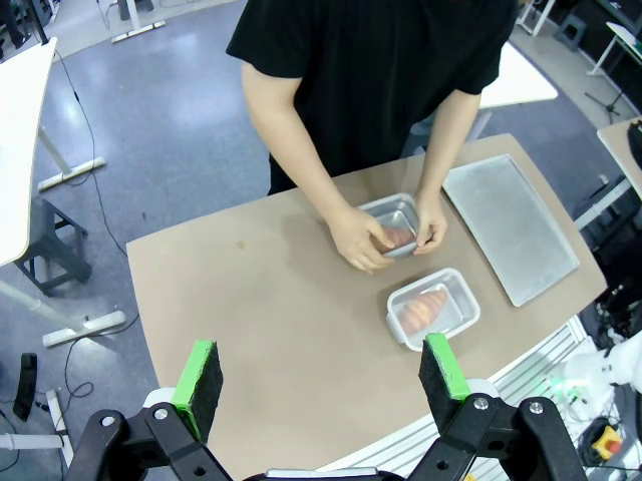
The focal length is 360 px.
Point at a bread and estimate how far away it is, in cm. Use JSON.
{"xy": [419, 313], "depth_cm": 74.6}
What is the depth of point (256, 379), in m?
0.677
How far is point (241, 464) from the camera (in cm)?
59.9
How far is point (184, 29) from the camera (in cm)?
259.1
